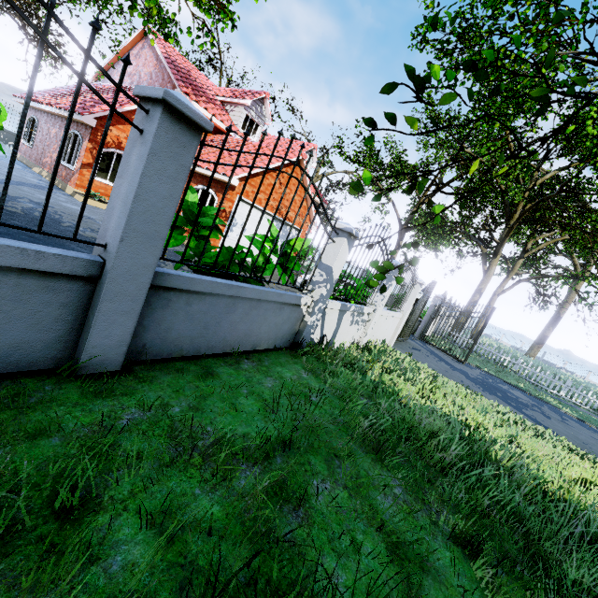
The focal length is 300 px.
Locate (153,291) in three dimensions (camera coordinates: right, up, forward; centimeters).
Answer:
(-134, 7, 277)

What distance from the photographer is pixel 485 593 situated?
6.71 feet

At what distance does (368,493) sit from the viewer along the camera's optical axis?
8.25 ft

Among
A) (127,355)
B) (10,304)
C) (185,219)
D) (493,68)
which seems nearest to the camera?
(10,304)

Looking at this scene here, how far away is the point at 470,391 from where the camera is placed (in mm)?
8836

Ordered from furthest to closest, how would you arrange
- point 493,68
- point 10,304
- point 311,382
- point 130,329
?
point 493,68, point 311,382, point 130,329, point 10,304

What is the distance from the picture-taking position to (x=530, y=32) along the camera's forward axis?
6.66m

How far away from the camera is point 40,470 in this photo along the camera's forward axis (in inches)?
63.7

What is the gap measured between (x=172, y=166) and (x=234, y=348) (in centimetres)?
243

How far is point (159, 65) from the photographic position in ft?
52.0

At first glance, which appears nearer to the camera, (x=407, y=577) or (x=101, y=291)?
(x=407, y=577)

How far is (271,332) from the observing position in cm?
460

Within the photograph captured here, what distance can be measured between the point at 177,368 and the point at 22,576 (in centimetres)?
205

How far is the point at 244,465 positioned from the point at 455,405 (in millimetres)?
5107

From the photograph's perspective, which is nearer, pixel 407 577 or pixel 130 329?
pixel 407 577

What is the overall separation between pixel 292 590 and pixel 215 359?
2445 millimetres

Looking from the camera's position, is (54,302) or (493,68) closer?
(54,302)

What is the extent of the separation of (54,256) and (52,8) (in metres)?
1.40

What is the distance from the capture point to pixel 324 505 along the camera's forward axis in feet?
7.21

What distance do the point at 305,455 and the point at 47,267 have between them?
2466 mm

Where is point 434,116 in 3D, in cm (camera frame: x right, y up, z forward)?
(1039, 1397, 2286)

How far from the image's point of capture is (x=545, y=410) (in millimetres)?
11469

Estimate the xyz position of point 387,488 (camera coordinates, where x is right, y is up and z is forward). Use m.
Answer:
(0.79, -1.70, 2.69)
